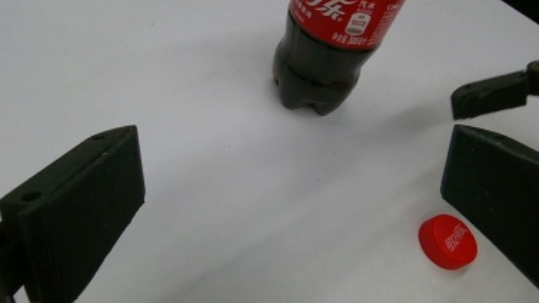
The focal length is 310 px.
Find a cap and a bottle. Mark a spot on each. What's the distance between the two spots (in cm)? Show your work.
Cap: at (446, 242), depth ≈ 17.8 cm
Bottle: at (333, 40), depth ≈ 17.2 cm
Difference across the image ≈ 13.2 cm
Depth difference = 17.8 − 17.2 = 0.6 cm
Distance = √(difference across the image² + depth difference²) = √(13.2² + 0.6²) = 13.2 cm
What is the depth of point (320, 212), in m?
0.19
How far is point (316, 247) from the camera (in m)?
0.17
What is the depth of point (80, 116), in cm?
18.9
